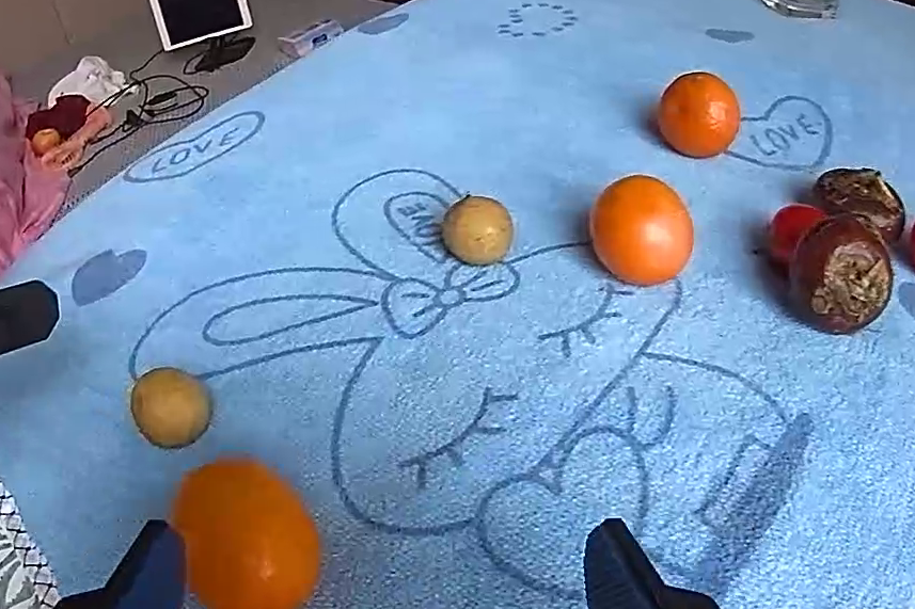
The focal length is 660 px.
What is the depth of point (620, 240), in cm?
20.6
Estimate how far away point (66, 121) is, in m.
1.32
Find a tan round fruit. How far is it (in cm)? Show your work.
Position in the image: (170, 400)
Edges: (170, 368), (170, 448)
Apparent size = 448 - 368 = 80 px
Real size ~ 2.6 cm
Depth = focal length * real size / apparent size = 660 * 2.6 / 80 = 21.4 cm
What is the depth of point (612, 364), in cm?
19.6
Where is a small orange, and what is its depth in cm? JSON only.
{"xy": [697, 107], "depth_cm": 24.8}
